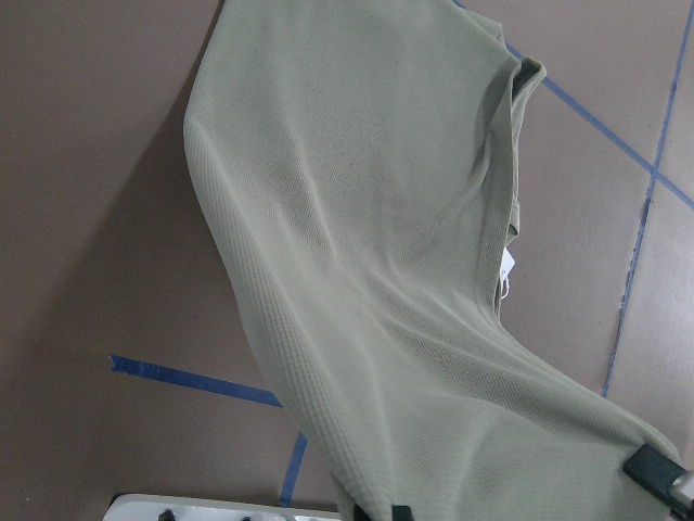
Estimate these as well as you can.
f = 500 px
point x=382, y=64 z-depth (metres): 0.44
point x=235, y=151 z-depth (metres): 0.37
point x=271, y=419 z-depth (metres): 0.39
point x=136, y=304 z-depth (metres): 0.34
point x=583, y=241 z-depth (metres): 0.58
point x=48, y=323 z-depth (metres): 0.31
